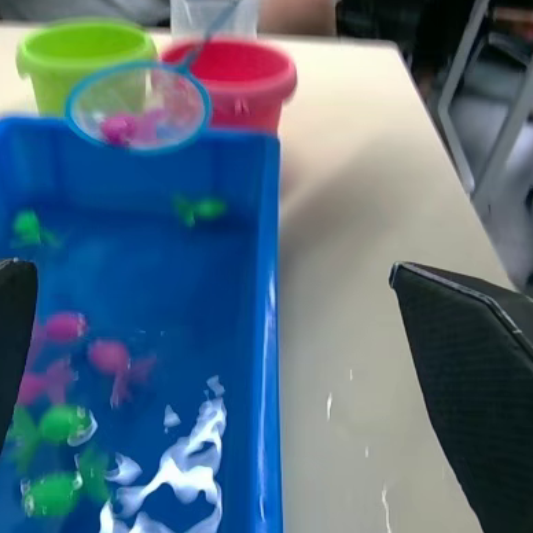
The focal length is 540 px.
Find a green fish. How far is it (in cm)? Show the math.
Location: (208, 208)
Endpoints: (176, 211), (224, 213)
Size in the image = sqrt((224 - 176)^2 + (213 - 211)^2) = 48 px
Real size: about 3.3 cm
Depth = focal length * real size / size in the image = 540 * 3.3 / 48 = 37.1 cm
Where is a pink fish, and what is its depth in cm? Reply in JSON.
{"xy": [107, 355], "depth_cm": 28.3}
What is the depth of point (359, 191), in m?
0.453
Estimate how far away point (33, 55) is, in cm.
43.4
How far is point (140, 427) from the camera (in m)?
0.253
